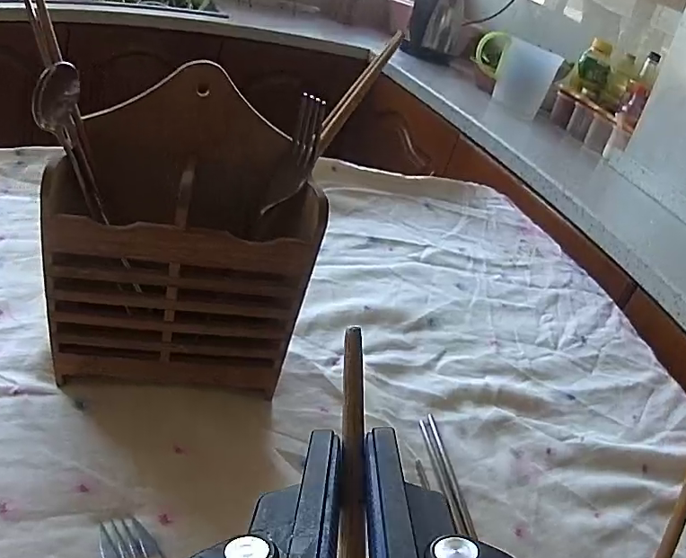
camera depth of the fork at pixel <131, 555>	8.9 inches
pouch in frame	N
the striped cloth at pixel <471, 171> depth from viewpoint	not in this picture
can see the wooden utensil holder	Y
farther of the spot at <243, 456> and the spot at <659, 149>	the spot at <659, 149>
further back: the spot at <431, 331> or the spot at <477, 492>	the spot at <431, 331>
